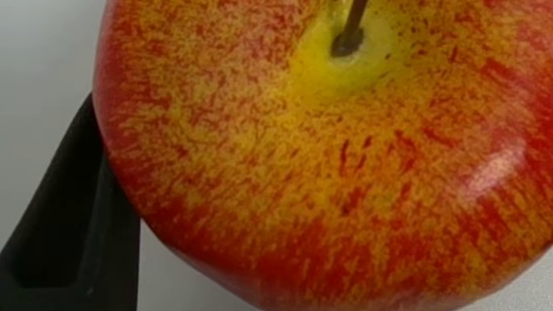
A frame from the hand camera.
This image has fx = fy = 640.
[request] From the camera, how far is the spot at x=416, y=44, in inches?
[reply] ~3.0 inches
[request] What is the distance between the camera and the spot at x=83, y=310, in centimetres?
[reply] ~7.5 centimetres
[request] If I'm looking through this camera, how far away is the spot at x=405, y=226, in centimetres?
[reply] ~7.1 centimetres
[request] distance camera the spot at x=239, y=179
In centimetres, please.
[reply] ~7.6 centimetres
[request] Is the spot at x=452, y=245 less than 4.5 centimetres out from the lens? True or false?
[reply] false
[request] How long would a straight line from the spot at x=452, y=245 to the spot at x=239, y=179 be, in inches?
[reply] ~1.0 inches
